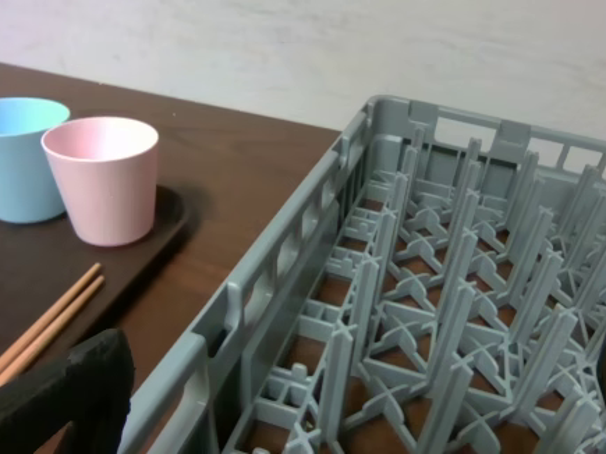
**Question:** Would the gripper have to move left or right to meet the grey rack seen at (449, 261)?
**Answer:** Easy: right.

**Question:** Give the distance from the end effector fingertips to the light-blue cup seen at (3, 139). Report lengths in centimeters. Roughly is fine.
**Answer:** approx 34 cm

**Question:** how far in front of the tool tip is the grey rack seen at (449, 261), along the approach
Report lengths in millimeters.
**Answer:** About 243 mm.

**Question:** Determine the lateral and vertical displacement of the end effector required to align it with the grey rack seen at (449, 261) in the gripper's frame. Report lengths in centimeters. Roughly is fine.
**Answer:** It's 6 cm right and 13 cm down in the gripper's frame.

